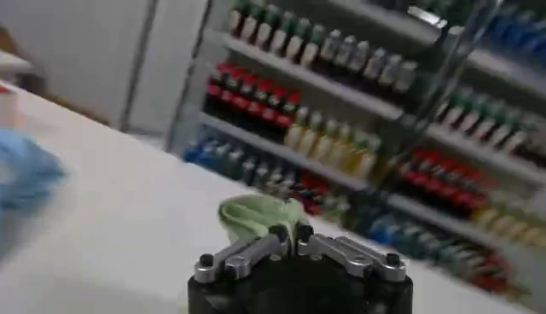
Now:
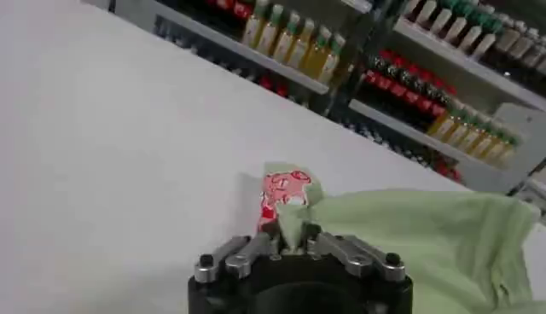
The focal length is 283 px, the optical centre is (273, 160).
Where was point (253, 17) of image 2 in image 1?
[294, 126]
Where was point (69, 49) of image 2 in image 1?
[199, 236]
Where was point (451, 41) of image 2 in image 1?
[479, 139]
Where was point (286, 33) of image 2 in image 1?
[324, 138]
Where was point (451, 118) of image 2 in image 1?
[491, 209]
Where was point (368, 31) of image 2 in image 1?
[401, 137]
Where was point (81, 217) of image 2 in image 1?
out of view
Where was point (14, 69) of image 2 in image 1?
[182, 281]
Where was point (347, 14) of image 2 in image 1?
[376, 114]
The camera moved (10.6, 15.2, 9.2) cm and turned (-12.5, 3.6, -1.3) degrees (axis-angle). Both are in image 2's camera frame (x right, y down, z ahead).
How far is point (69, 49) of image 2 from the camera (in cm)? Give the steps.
In image 1: (199, 236)
Lens distortion: small
Without the rotation = (199, 236) rotated by (12.5, -3.6, 1.3) degrees = (181, 171)
Disparity in y = 171 − 49 = 122 px
Pixels from centre = 171 − 160 = 11 px
Depth = (focal length × move down − pixels from centre × move ahead) / disparity = (283 × 15.2 − 11 × 9.2) / 122 = (4301.6 − 101.2) / 122 = 4200.4 / 122 = 34.4 cm
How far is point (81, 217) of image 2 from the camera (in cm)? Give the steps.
In image 1: out of view, so can't triangulate
Depth ≈ 17.9 cm
